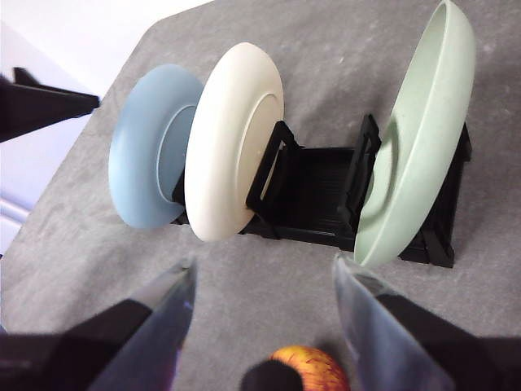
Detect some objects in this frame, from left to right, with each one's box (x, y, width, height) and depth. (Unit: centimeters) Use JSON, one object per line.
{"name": "blue plate", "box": [108, 64, 95, 164], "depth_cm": 36.6}
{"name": "cream plate", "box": [185, 43, 98, 198], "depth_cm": 29.5}
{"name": "black dish rack", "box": [240, 115, 231, 152], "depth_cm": 42.8}
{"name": "red yellow apple", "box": [269, 345, 81, 46], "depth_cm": 26.6}
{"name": "cream plate", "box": [355, 0, 120, 266], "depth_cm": 18.6}

